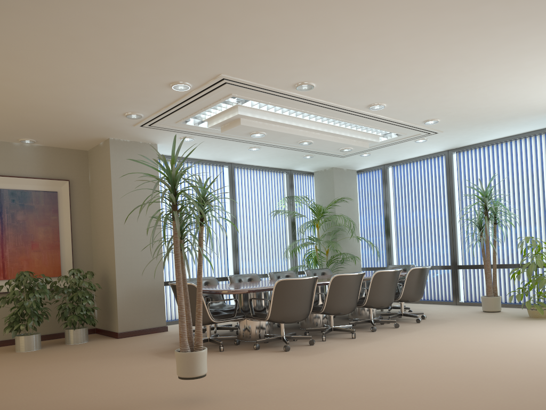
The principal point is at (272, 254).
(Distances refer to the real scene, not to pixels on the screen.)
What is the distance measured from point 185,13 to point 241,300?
3.66m

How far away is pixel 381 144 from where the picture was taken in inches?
332

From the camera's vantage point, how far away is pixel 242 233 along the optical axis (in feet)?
31.7

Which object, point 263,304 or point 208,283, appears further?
point 208,283

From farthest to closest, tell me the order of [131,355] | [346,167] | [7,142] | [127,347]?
1. [346,167]
2. [7,142]
3. [127,347]
4. [131,355]

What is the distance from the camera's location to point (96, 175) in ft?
24.8

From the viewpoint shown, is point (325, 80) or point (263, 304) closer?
point (325, 80)

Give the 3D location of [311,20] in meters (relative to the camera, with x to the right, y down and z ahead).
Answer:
(0.32, -1.95, 3.90)

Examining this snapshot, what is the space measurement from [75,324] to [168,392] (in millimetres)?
3410

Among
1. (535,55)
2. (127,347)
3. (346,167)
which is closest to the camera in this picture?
(535,55)

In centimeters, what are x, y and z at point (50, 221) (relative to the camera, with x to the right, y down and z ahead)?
(-349, -52, 738)

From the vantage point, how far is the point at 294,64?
15.7ft

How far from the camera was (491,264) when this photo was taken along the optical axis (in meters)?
8.68

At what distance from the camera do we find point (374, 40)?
4334 millimetres

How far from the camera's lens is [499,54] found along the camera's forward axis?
479 cm

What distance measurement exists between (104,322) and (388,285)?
4.47 metres

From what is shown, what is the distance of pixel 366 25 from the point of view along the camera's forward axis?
404 centimetres

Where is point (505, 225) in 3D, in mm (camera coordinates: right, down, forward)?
(4207, -534, 8519)

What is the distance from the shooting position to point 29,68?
14.9 ft

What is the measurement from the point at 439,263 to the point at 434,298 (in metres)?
0.75

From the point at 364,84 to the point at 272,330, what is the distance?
333cm

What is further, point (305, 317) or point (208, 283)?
point (208, 283)

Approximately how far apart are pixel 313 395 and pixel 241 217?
6314mm
